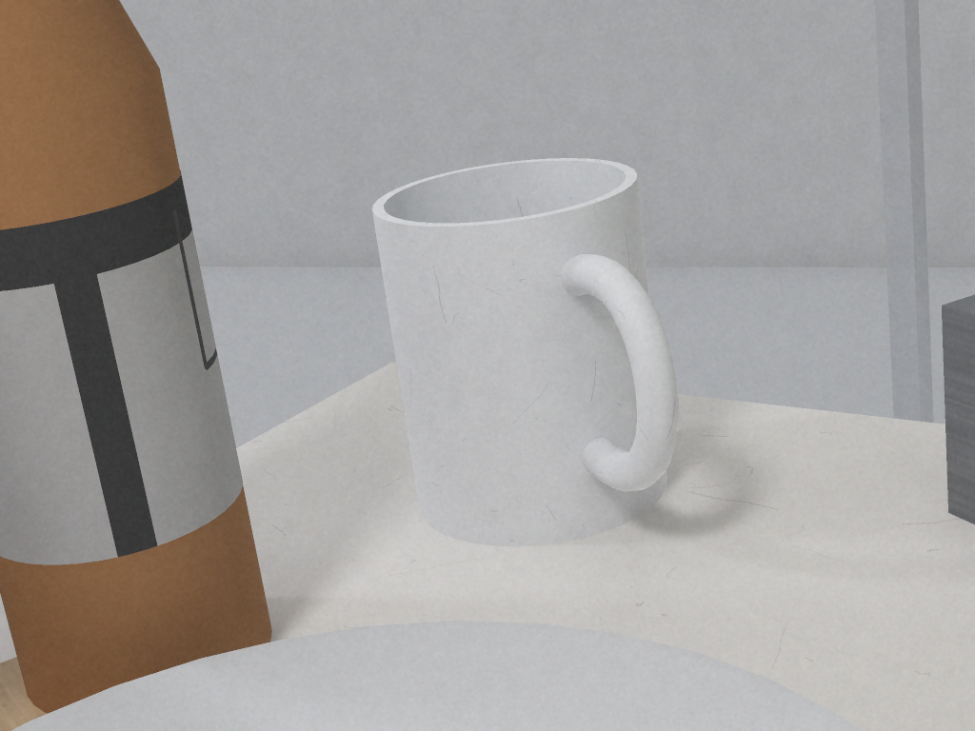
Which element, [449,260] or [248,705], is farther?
[449,260]

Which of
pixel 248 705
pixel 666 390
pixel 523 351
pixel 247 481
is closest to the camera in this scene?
pixel 248 705

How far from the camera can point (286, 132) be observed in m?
3.66

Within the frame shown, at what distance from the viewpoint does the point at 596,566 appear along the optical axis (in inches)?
15.22

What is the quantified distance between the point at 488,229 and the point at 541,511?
0.08 m

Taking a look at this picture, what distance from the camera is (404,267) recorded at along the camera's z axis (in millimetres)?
391

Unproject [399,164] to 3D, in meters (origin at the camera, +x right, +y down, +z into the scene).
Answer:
(-0.206, -0.470, 3.558)

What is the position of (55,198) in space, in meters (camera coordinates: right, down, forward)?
(-0.087, -0.034, 0.307)

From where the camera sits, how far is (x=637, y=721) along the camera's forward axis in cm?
29.3

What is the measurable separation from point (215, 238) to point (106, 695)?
3617 mm

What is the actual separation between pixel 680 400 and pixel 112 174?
0.23 metres

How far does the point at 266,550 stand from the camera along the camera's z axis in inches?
16.59

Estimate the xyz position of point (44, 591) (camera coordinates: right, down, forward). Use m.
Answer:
(-0.098, 0.050, 0.336)

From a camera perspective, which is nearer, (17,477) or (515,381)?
(17,477)

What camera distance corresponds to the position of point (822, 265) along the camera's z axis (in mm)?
3211

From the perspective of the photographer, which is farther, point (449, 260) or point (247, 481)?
point (247, 481)

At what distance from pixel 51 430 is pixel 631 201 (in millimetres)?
158

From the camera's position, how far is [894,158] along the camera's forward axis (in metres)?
1.93

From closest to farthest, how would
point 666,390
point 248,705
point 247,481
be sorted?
point 248,705, point 666,390, point 247,481

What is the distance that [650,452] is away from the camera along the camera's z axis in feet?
1.20

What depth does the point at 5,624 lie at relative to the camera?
0.40 meters

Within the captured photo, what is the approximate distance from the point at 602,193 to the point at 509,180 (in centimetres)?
2.9

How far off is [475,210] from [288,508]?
0.10m
